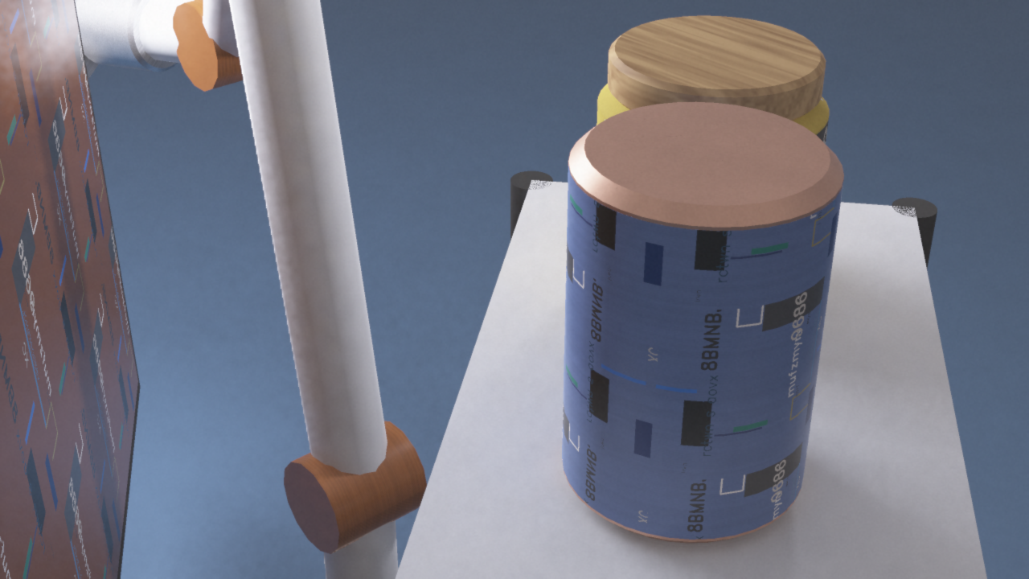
Input: i need the depth for the spot at x=130, y=445
Report lengths in metres.
Output: Around 0.918 m.
Input: Compute the depth of the can near x=694, y=315 in camera coordinates. Report lengths in metres.
Output: About 0.354 m.
Input: The spot at x=334, y=571 — depth in metres?
Output: It's roughly 0.867 m from the lens.
